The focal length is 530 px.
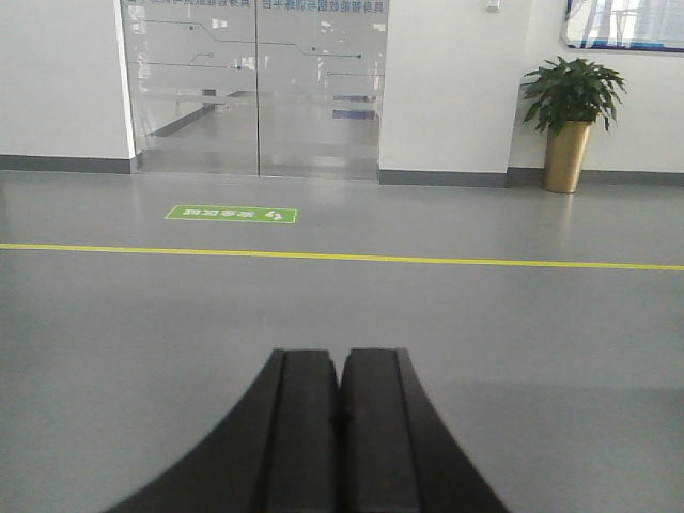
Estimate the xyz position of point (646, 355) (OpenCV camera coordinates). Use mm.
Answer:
(1073, 420, 1822)

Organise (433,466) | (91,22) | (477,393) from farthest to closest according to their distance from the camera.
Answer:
(91,22) > (477,393) > (433,466)

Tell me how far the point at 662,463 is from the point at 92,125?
3721 mm

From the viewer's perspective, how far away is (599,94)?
11.347ft

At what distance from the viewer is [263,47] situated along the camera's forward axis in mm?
3605

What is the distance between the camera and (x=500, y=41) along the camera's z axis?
139.42 inches

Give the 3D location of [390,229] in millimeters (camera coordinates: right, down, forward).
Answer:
(326, -19, 2929)

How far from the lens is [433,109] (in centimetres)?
368.7

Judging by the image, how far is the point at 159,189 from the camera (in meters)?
3.51

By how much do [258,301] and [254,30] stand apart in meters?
2.23

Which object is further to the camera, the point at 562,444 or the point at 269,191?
the point at 269,191

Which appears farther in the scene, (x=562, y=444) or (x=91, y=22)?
(x=91, y=22)

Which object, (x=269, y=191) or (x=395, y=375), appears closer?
(x=395, y=375)

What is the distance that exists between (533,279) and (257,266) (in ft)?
4.08

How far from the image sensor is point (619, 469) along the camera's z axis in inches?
52.50

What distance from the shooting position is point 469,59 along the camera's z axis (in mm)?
3579

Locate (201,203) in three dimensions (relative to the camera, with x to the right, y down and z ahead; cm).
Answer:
(-80.6, -17.9, 326.1)

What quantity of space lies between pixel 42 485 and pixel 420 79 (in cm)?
317.1

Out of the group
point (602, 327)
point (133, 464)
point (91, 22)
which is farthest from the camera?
point (91, 22)

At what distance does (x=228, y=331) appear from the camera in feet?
6.13

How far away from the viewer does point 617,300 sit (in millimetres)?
2211

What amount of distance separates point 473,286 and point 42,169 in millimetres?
3200

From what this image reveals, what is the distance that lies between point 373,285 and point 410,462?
2.17 m
